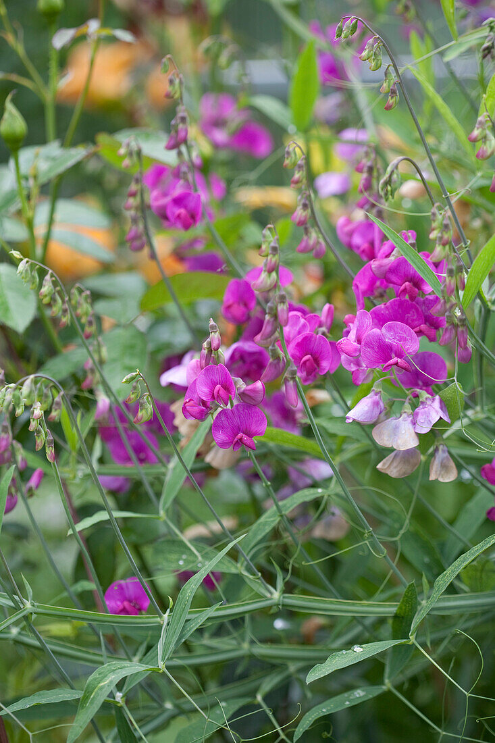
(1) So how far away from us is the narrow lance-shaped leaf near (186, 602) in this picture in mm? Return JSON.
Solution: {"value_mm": 456}
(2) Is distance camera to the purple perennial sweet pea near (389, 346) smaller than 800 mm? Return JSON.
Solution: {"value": true}
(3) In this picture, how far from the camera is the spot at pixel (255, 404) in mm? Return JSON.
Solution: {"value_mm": 463}
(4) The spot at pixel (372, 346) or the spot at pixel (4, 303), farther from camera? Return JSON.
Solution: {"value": "spot at pixel (4, 303)"}
